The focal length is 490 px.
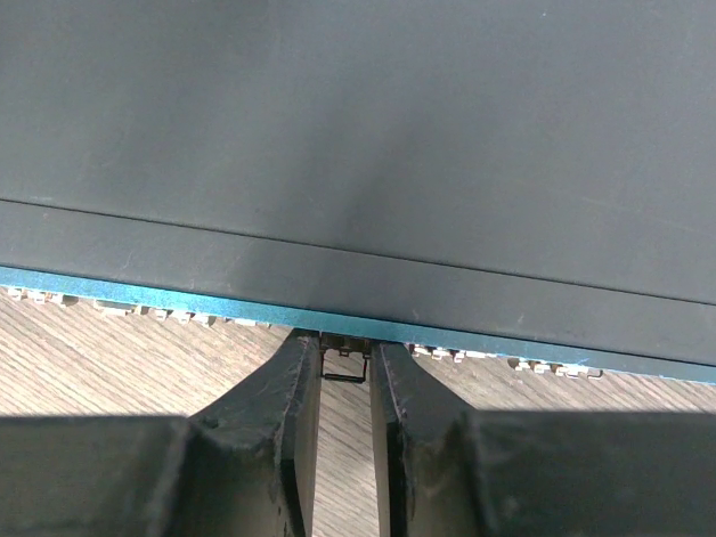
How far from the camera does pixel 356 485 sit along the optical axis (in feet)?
0.547

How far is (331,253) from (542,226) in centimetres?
5.5

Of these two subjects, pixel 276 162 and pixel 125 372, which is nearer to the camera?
pixel 276 162

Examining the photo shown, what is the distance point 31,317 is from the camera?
0.160m

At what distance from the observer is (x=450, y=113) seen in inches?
4.96

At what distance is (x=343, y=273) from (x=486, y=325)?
1.55 inches

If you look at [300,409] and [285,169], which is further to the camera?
[285,169]

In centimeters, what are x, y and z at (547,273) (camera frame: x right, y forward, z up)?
(5.0, 12.9, -0.1)

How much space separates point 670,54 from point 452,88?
0.057m

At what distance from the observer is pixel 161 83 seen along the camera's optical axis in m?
0.122

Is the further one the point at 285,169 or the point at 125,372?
the point at 125,372

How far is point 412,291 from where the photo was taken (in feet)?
0.416

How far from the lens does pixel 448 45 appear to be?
12.5cm

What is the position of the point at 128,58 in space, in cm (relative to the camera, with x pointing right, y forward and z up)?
(-5.7, 12.2, 5.2)

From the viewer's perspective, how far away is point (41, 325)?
160 mm

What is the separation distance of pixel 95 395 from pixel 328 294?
0.094 m

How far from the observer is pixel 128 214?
0.121 m
